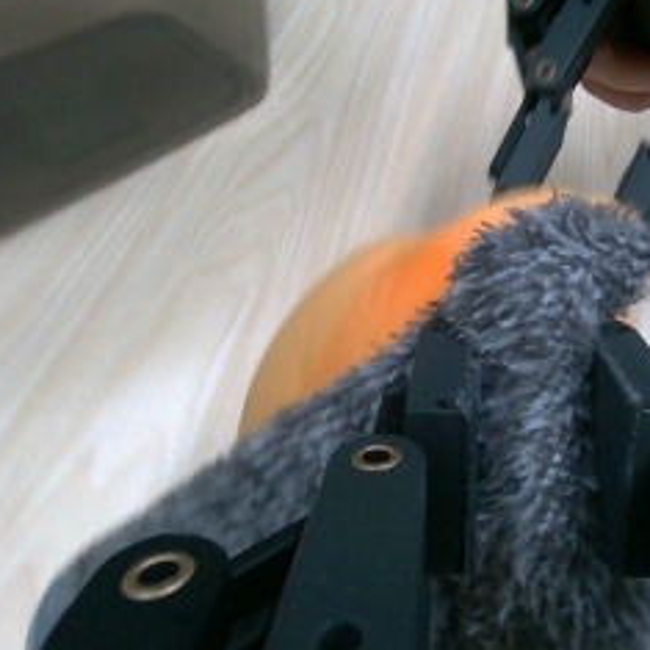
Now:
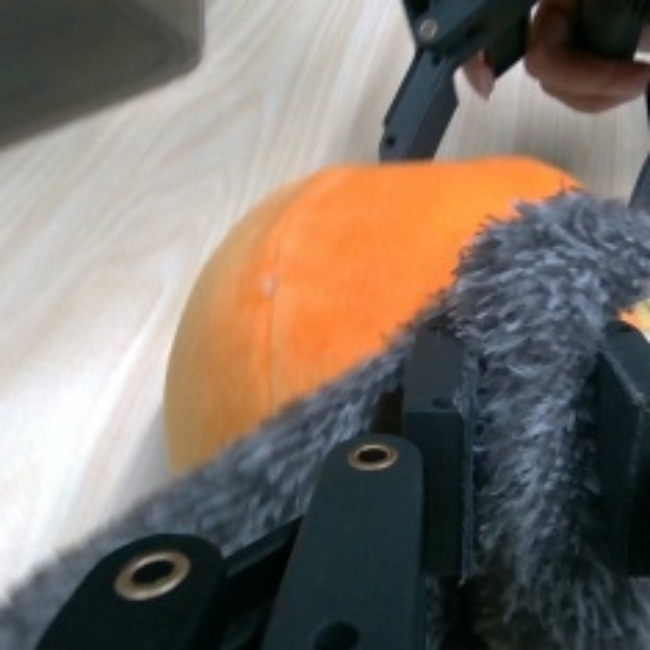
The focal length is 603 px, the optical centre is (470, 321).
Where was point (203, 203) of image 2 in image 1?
[275, 219]
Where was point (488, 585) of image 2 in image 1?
moved
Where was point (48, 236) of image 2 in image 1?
[155, 252]
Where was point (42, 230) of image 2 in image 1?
[150, 248]
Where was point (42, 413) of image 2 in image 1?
[161, 396]
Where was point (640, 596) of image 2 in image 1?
moved
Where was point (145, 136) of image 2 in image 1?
[225, 163]
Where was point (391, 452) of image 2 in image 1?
on the gripper
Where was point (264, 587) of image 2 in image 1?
on the gripper
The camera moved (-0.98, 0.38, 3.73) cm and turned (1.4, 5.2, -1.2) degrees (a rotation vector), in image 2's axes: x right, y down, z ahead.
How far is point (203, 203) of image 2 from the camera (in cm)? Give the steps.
Match in image 1: (275, 219)
Lens distortion: small
Without the rotation = (275, 219) rotated by (-1.4, -5.2, 1.2) degrees = (216, 226)
Parallax in y = 226 - 203 = 23 px
Pixels from centre = 226 - 321 = -95 px
Depth = (focal length × move down - pixels from centre × move ahead) / parallax = (603 × 0.38 - (-95) × 3.73) / 23 = (229.14 - (-354.35)) / 23 = 583.49 / 23 = 25.4 cm
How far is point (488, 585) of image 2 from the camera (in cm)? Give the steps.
Match in image 1: it moved, so can't triangulate
Depth ≈ 8.2 cm
